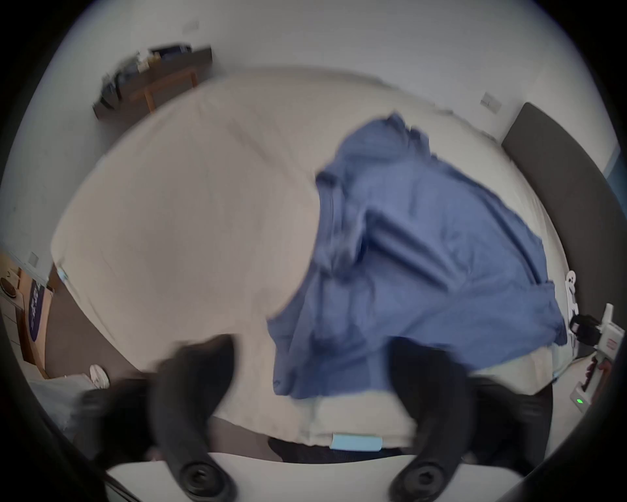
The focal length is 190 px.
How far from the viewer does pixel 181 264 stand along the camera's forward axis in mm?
224

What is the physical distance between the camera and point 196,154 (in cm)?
33.9

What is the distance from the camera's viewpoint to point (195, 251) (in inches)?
9.24

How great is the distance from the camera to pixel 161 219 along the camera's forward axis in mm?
262

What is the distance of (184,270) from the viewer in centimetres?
22.1
